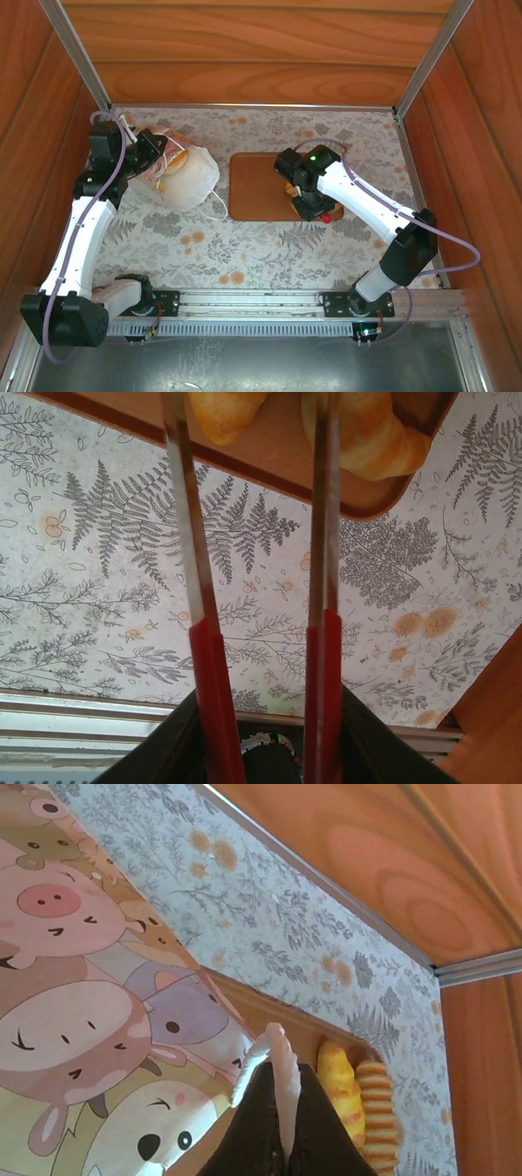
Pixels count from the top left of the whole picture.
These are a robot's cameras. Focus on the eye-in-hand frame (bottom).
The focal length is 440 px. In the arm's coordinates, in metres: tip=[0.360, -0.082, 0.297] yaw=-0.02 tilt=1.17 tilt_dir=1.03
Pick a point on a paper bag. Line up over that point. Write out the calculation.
Paper bag: at (49, 1000)
Spot straight below the gripper: (67, 1109)
Gap right in the picture ≈ -0.009 m
Gap up in the picture ≈ 0.041 m
Picture right, in the arm's axes = (cos(yaw), sin(yaw)) = (cos(-0.02), sin(-0.02)) = (1.000, -0.020)
Picture up, in the arm's axes = (-sin(yaw), cos(yaw)) = (0.020, 1.000)
Move = gap right × picture right + gap up × picture up = -0.009 × (1.000, -0.020) + 0.041 × (0.020, 1.000) = (-0.008, 0.041) m
New position = tip + move = (0.360, -0.082) + (-0.008, 0.041) = (0.352, -0.041) m
Length of the move = √((-0.008)² + 0.041²) = 0.042 m
Lined up before the move (within 0.02 m)? 0.042 ≥ 0.02, so no
